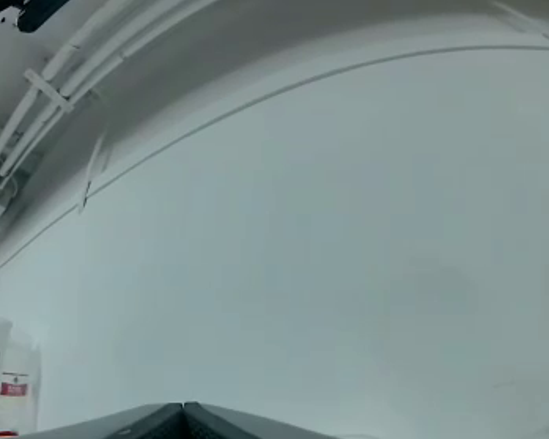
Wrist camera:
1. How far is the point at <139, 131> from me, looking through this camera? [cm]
about 137.3 cm
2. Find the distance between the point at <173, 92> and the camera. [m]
about 1.506 m
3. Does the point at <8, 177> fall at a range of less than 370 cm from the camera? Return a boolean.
true
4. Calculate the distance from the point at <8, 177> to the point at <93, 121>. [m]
about 1.080 m
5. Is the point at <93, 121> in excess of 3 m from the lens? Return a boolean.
false
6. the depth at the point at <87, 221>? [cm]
about 102.4 cm
